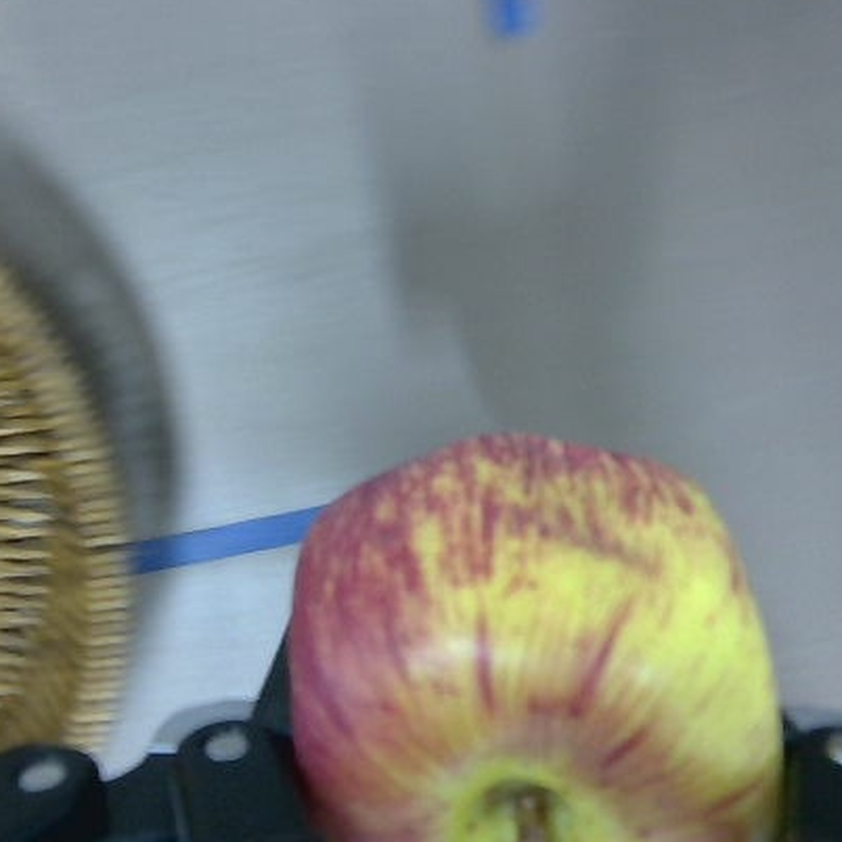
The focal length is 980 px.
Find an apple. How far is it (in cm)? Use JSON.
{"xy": [530, 654], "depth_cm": 10.5}
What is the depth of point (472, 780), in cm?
10.6
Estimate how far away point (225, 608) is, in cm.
30.0
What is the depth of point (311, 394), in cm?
28.5
